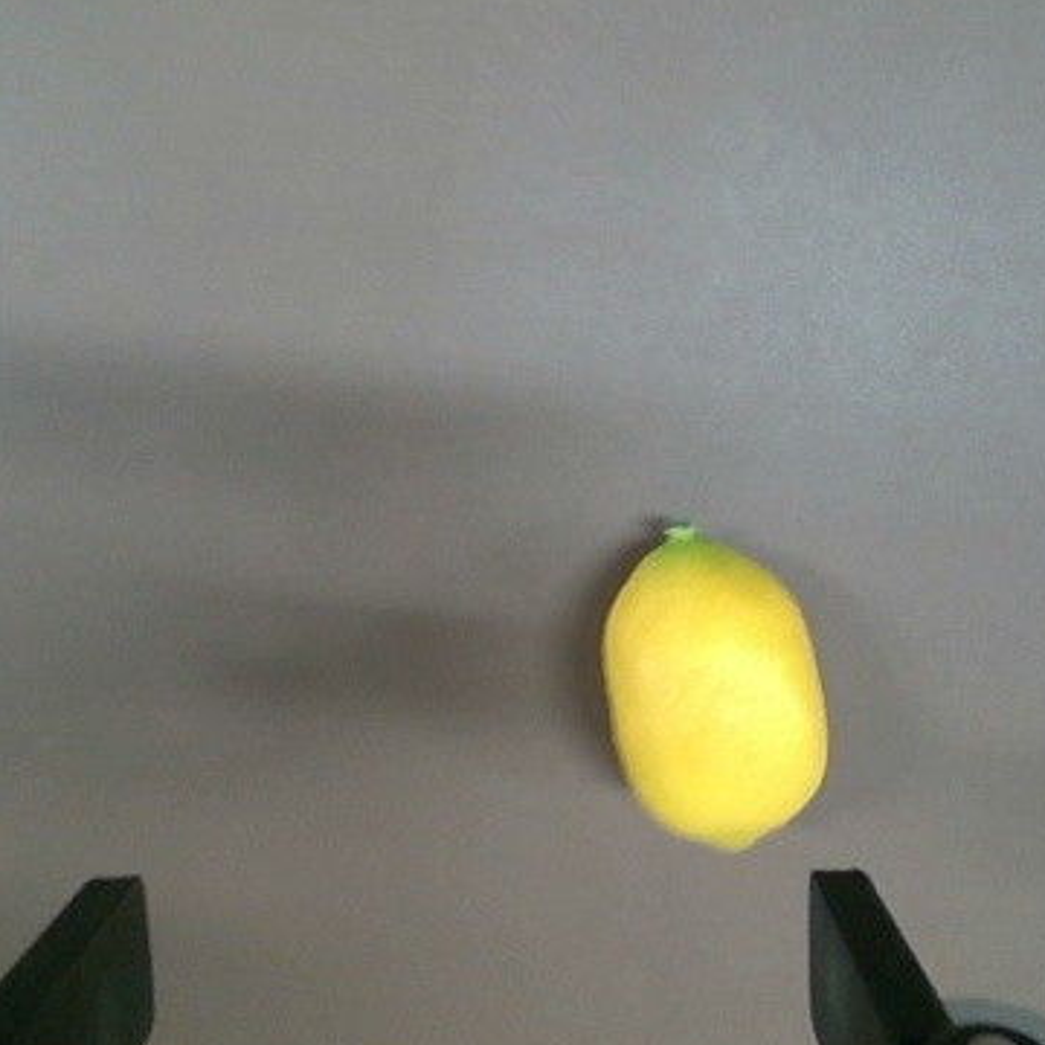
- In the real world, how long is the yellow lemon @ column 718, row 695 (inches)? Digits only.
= 3.5
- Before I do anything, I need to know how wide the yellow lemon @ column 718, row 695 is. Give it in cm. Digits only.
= 5.6
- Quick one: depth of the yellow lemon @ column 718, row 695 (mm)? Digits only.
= 284
